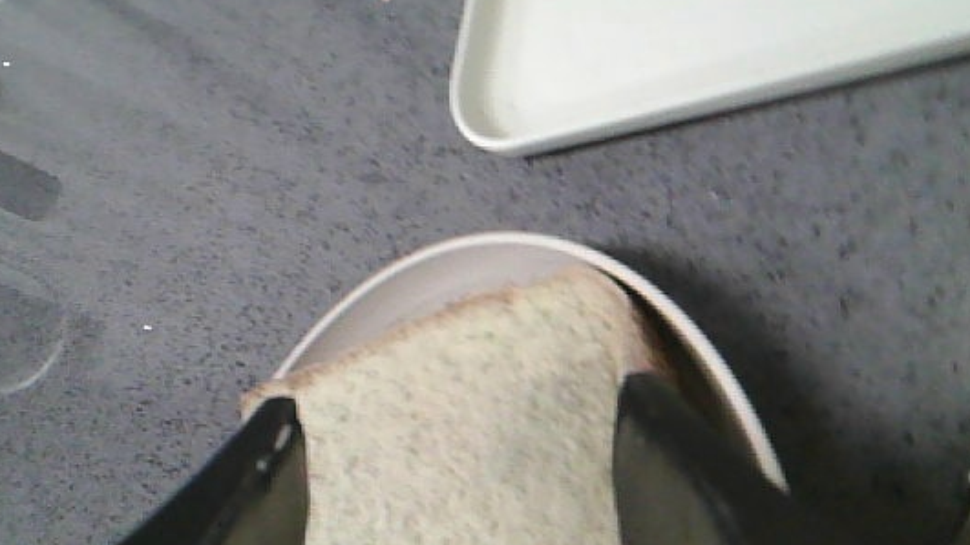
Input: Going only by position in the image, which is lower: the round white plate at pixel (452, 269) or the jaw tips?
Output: The jaw tips
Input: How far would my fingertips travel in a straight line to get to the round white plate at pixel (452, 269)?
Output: About 137 mm
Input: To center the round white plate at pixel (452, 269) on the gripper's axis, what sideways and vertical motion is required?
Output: Left by 3 mm, then down by 34 mm
